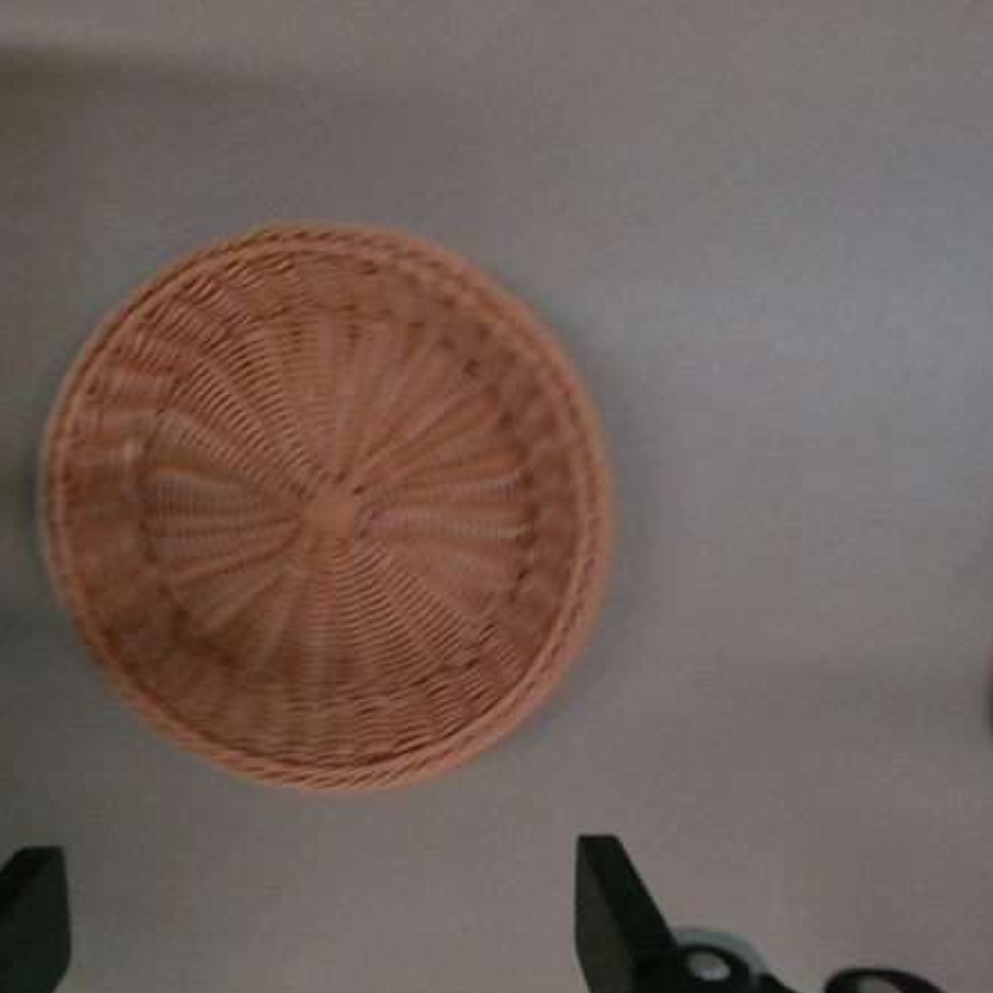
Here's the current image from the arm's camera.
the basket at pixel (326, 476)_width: 12 inches
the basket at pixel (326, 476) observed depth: 19 inches
